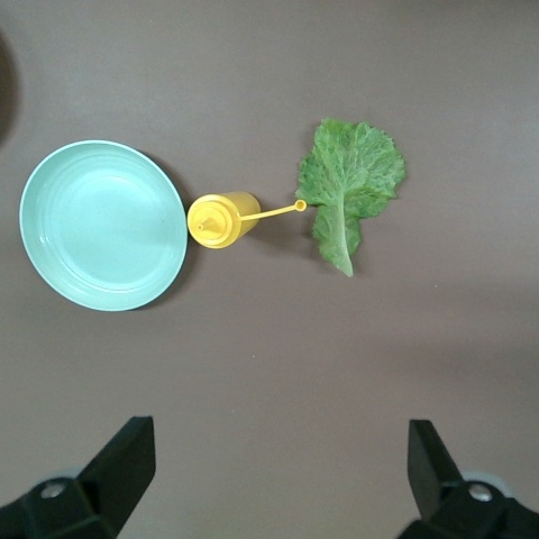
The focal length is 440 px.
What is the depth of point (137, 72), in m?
0.489
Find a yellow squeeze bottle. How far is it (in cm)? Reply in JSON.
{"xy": [222, 217], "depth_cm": 36.8}
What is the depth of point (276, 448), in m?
0.581
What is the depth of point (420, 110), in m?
0.487
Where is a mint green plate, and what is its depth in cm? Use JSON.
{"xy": [104, 224], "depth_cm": 52.0}
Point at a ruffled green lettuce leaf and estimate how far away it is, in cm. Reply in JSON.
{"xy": [346, 185], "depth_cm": 48.6}
